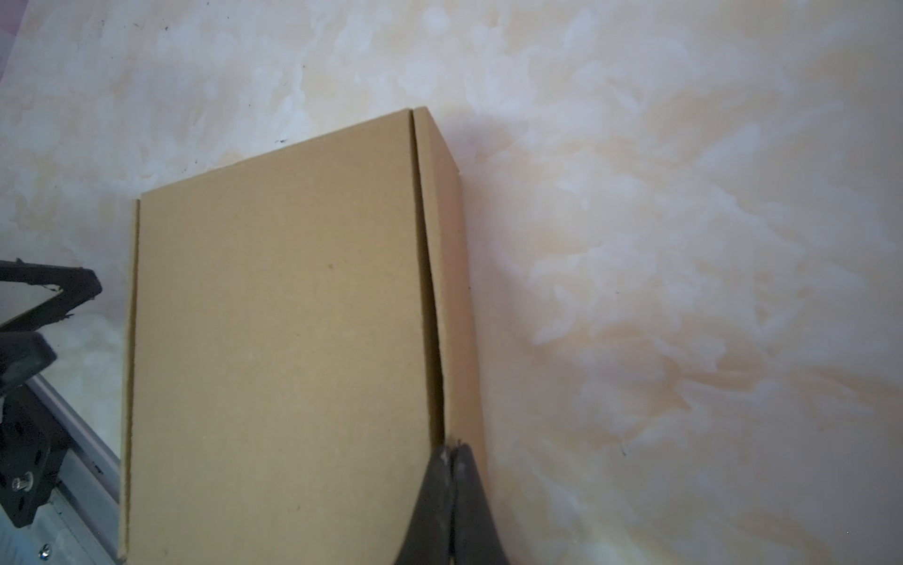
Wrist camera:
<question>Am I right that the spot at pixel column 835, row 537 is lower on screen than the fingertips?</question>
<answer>yep</answer>
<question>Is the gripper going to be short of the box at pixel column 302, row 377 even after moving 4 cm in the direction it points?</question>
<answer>nope</answer>
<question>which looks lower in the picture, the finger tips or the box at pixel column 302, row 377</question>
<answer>the finger tips</answer>
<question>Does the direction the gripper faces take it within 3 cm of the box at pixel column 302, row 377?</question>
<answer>nope</answer>
